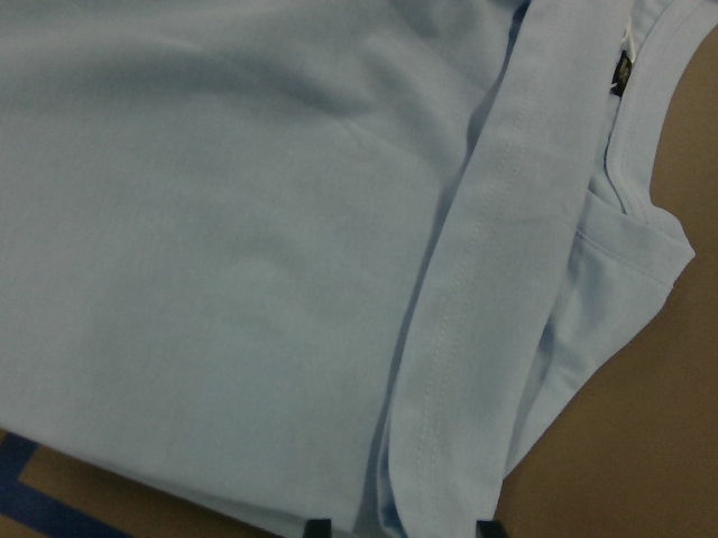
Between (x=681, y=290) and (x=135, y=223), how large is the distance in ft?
0.744

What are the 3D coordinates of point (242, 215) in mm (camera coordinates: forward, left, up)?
(188, 43, 19)

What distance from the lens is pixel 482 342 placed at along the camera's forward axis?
7.86 inches

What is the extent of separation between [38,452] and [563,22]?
0.267 meters

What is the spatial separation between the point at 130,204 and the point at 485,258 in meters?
0.133

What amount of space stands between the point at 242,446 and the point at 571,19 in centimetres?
23.0

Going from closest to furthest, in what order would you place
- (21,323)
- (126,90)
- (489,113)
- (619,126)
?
(21,323), (126,90), (489,113), (619,126)

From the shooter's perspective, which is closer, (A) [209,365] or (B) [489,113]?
(A) [209,365]

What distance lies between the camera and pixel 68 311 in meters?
0.168

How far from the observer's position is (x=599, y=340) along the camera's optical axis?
0.213 metres

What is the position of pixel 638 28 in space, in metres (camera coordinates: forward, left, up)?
(0.253, -0.136, 0.117)

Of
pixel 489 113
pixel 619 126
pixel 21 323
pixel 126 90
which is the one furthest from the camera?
pixel 619 126

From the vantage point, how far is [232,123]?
0.636 ft

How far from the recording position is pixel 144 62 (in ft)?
0.625

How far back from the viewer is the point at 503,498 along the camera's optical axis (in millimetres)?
191

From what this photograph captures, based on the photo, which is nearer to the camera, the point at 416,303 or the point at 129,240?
the point at 129,240

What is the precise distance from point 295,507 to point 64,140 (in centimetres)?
14.8

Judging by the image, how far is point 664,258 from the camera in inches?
8.29

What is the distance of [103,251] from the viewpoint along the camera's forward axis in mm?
175

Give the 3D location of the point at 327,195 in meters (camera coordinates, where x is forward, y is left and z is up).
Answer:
(0.197, 0.013, 0.027)

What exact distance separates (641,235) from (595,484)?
10.1 cm

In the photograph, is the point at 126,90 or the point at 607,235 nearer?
the point at 126,90

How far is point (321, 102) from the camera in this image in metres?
0.204
